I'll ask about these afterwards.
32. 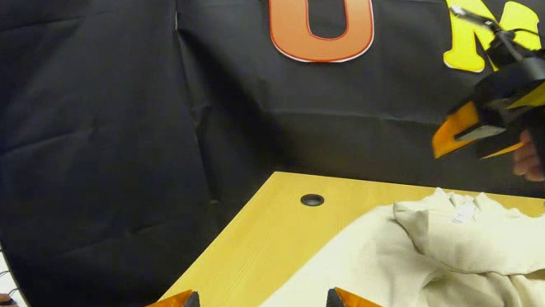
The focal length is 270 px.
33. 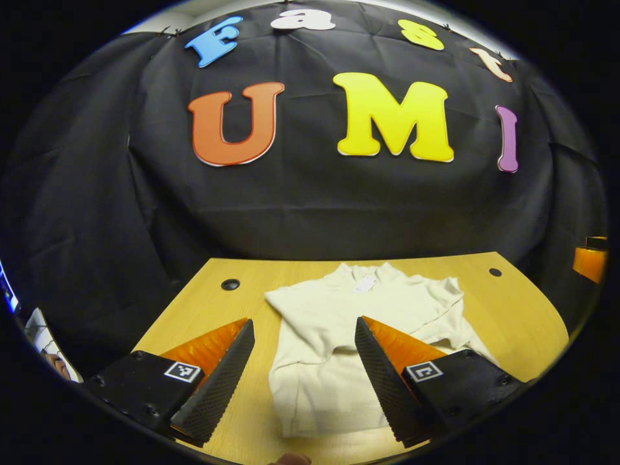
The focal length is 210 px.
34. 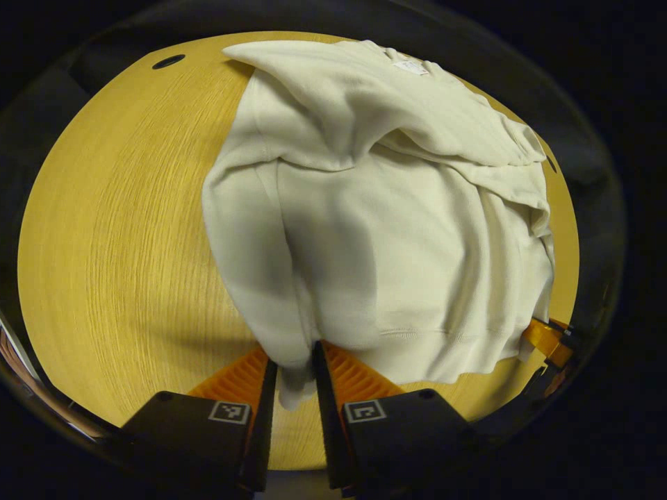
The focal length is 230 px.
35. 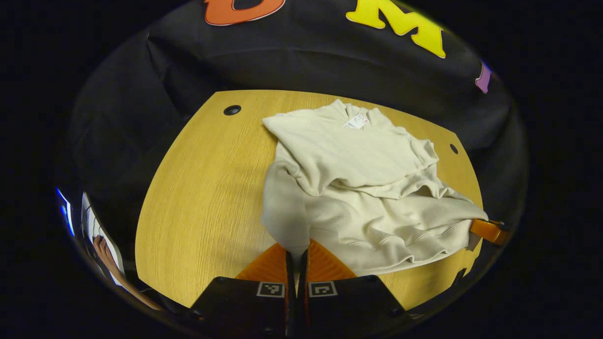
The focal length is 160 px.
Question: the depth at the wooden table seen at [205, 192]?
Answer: 22.1 cm

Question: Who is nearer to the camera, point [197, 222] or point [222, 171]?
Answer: point [197, 222]

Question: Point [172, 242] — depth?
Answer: 16.3 cm

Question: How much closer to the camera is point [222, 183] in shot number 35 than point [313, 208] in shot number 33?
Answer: 28.6 cm

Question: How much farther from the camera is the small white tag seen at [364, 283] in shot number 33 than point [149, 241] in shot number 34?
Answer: 39.4 cm

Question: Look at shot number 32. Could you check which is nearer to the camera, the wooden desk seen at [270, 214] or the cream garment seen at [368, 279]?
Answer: the cream garment

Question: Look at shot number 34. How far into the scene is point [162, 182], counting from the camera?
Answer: 13.3 cm

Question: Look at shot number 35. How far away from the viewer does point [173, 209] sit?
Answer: 19.4 cm

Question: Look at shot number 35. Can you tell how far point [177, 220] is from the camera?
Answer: 18.5 cm

